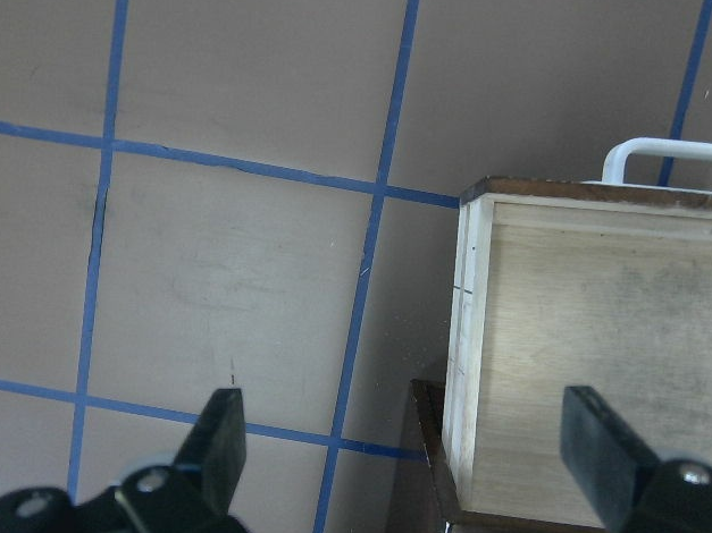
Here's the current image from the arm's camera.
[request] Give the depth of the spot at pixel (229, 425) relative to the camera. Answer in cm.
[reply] 13 cm.
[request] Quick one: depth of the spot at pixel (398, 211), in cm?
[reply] 46 cm.
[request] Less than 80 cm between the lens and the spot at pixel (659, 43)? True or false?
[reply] True.
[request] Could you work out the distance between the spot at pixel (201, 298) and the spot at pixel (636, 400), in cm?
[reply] 35 cm.
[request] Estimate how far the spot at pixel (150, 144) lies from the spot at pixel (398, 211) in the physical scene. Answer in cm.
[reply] 22 cm.
